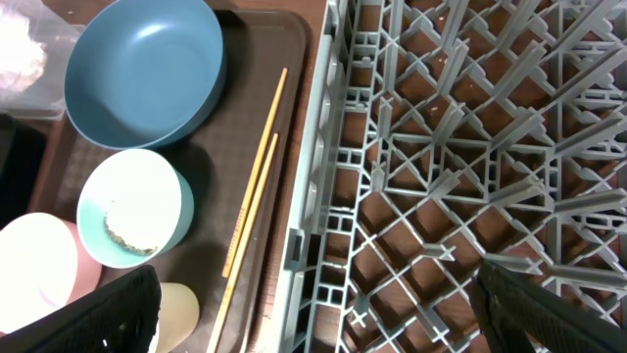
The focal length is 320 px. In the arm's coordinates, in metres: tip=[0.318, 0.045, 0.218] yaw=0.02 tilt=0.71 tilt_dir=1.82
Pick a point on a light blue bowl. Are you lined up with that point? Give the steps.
Light blue bowl: pixel (135, 176)
Going straight down, the gripper lands at: (355, 269)
Error right in the picture: about -0.242 m
Error up in the picture: about 0.099 m
Picture right, in the arm's axes = (cos(yaw), sin(yaw)) = (cos(0.02), sin(0.02)) = (1.000, 0.020)
Picture up, in the arm's axes = (-sin(yaw), cos(yaw)) = (-0.020, 1.000)
Move = error right * picture right + error up * picture up = -0.242 * (1.000, 0.020) + 0.099 * (-0.020, 1.000) = (-0.244, 0.094) m
Target = tip + move = (0.318, 0.045) + (-0.244, 0.094) = (0.074, 0.139) m
Distance to move = sqrt((-0.244)^2 + 0.094^2) = 0.261 m
Lined up (within 0.02 m)? 0.261 >= 0.02, so no
